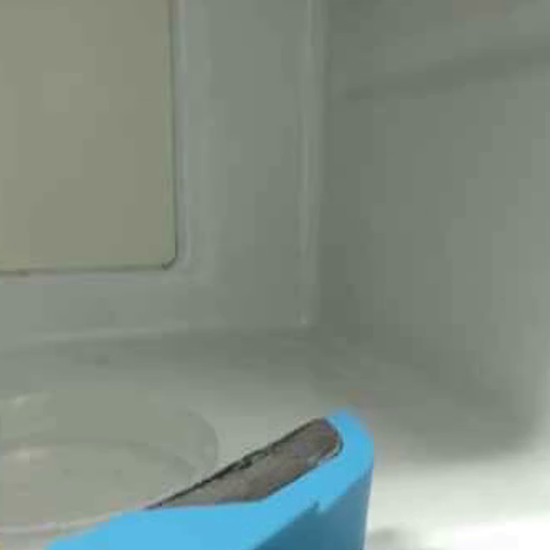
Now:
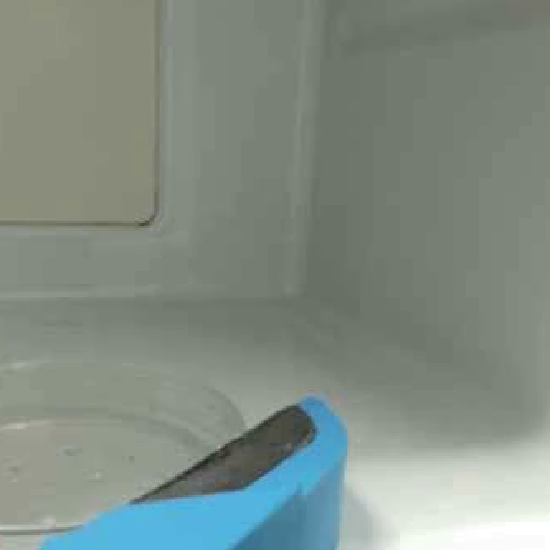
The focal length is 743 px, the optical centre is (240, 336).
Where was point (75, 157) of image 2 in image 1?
[102, 208]
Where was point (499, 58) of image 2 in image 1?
[481, 106]
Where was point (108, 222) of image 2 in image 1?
[134, 265]
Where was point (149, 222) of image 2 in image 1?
[172, 263]
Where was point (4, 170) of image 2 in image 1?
[39, 222]
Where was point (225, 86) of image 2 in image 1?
[238, 137]
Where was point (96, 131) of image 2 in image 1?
[121, 183]
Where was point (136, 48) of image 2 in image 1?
[155, 107]
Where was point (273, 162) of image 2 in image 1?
[285, 204]
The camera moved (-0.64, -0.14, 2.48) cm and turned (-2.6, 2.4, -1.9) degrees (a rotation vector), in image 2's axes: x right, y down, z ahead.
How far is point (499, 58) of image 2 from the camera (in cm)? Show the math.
Same point in image 1: (481, 106)
Lens distortion: small
Without the rotation = (481, 106) rotated by (2.6, -2.4, 1.9) degrees = (458, 79)
Parallax in x = 458 − 499 = -41 px
Pixels from centre = 458 − 240 = 218 px
Depth = (focal length × move right − pixels from centre × move ahead) / parallax = (743 × (-0.64) − 218 × 2.48) / (-41) = (-475.52 − 540.64) / (-41) = -1016.16 / (-41) = 24.8 cm
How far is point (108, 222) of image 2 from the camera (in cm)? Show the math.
Same point in image 1: (134, 265)
Lens distortion: small
Without the rotation = (134, 265) rotated by (2.6, -2.4, 1.9) degrees = (104, 226)
Parallax in x = 104 − 108 = -4 px, too small to triangulate
Depth ≈ 36.2 cm
